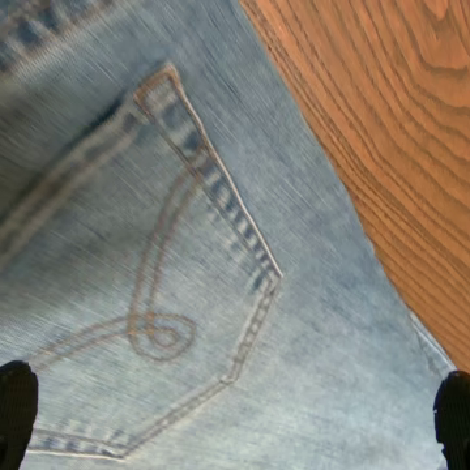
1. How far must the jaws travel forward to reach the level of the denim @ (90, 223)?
7.2 centimeters
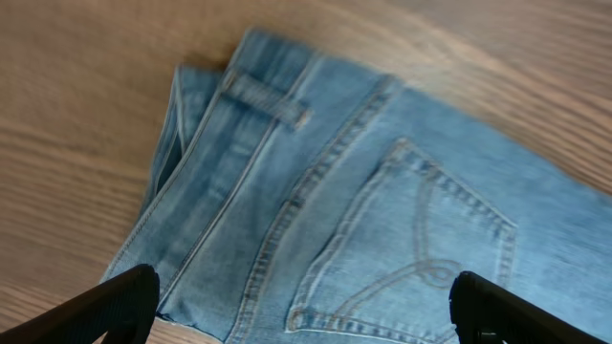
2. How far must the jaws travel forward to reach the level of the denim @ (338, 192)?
10.4 centimeters
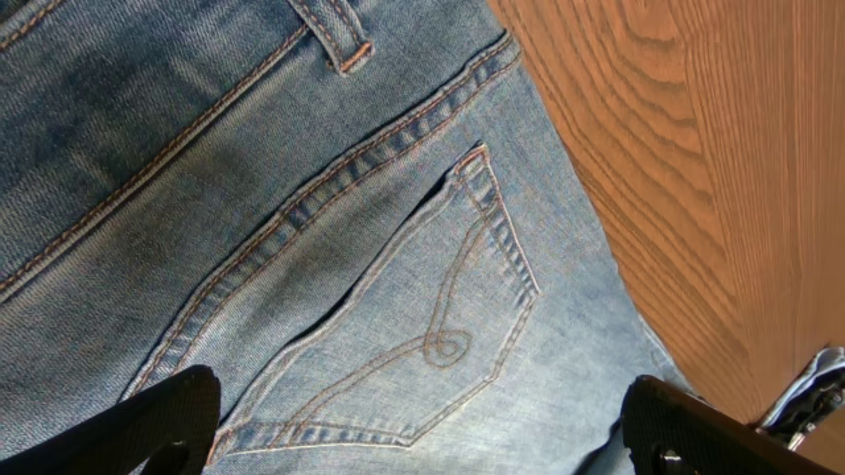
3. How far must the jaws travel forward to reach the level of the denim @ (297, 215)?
7.6 centimeters
